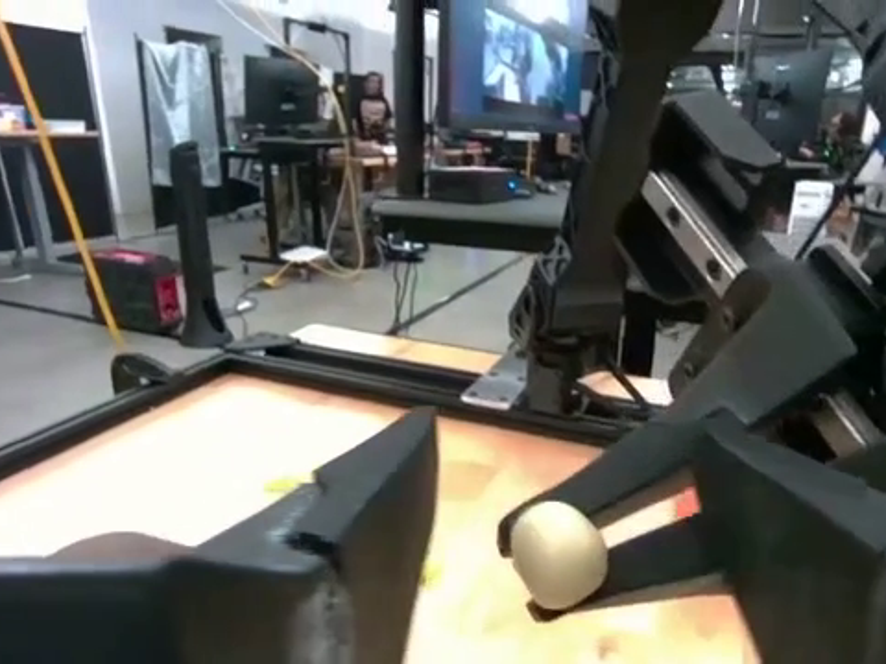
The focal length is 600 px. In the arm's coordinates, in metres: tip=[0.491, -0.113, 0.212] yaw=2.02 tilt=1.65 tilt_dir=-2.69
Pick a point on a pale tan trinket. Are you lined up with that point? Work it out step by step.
Pale tan trinket: pixel (554, 550)
Going straight down, the gripper lands at: (554, 501)
Gap right in the image ≈ 0.000 m
Gap up in the image ≈ -0.010 m
Image right, in the arm's axes = (cos(yaw), sin(yaw)) = (cos(2.02), sin(2.02)) = (-0.434, 0.901)
Image up, in the arm's axes = (-sin(yaw), cos(yaw)) = (-0.901, -0.434)
Move = gap right × image right + gap up × image up = 0.000 × (-0.434, 0.901) + (-0.010) × (-0.901, -0.434) = (0.009, 0.004) m
New position = tip + move = (0.491, -0.113) + (0.009, 0.004) = (0.500, -0.109) m
Distance to move = √(0.009² + 0.004²) = 0.010 m
Lined up (within 0.02 m)? 0.010 < 0.02, so yes
